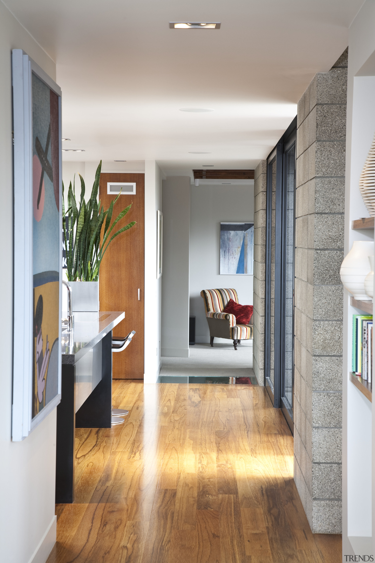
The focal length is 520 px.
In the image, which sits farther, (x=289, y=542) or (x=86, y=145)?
(x=86, y=145)

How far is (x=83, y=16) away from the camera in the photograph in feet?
6.81

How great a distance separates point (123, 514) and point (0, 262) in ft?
5.77

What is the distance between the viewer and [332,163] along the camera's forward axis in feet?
8.82

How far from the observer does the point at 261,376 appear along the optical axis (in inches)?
234

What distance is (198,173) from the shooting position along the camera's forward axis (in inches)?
286

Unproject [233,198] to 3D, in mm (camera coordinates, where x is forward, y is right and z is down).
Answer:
(9242, 817, -1488)

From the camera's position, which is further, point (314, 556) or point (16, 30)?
point (314, 556)

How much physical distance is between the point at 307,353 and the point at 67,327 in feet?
5.66

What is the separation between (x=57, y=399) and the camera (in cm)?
249

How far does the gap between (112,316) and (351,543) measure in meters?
2.77

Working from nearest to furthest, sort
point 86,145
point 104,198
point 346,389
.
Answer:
1. point 346,389
2. point 86,145
3. point 104,198

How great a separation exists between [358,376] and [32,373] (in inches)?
51.2

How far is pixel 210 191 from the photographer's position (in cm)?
923

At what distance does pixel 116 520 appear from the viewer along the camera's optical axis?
2861mm

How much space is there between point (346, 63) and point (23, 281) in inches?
76.2

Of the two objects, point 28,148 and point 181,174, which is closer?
point 28,148

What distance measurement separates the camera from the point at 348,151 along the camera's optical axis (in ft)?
7.03

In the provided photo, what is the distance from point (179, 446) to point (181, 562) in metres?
1.56

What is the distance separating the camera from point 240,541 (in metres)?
2.65

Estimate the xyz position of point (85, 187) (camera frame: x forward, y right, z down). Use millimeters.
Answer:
(5121, -1013, -926)

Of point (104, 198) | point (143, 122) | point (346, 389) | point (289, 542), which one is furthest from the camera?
point (104, 198)

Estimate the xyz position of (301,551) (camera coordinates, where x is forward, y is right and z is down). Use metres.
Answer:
(2.55, 0.56, 1.33)
